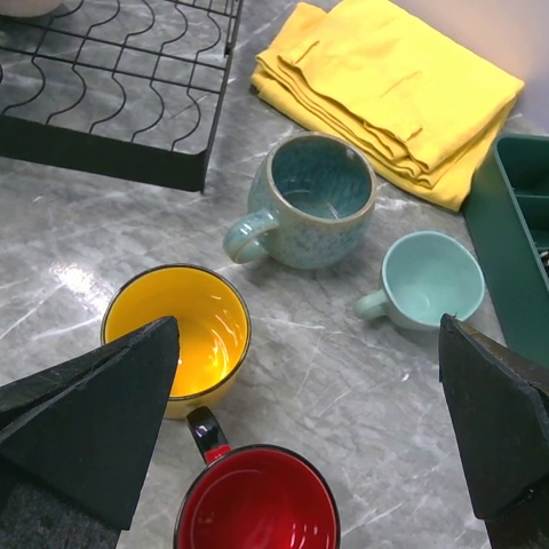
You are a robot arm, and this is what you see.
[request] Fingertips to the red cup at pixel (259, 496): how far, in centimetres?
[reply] 21.9 centimetres
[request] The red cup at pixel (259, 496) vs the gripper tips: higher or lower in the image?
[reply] Lower
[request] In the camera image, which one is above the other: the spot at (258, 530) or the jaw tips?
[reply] The jaw tips
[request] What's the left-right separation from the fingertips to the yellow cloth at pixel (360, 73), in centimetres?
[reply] Right: 4.6 centimetres
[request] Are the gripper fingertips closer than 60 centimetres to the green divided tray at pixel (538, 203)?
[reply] Yes
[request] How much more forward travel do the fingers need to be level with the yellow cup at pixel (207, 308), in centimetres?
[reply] 10.7 centimetres
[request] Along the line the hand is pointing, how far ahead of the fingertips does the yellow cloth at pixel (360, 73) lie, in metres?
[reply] 0.416 metres
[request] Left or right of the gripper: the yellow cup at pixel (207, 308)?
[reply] Left
